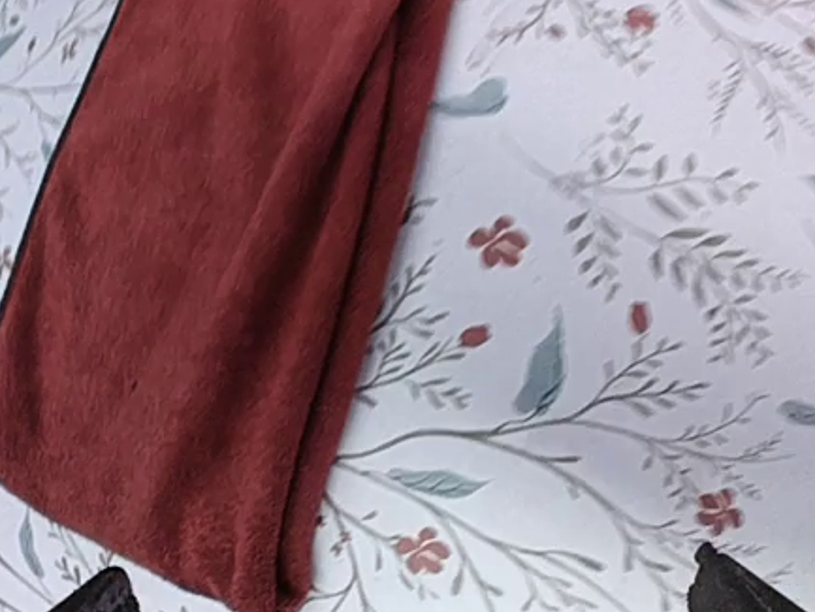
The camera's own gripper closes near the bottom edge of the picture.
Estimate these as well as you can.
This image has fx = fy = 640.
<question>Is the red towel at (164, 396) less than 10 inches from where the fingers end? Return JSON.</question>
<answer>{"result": true}</answer>
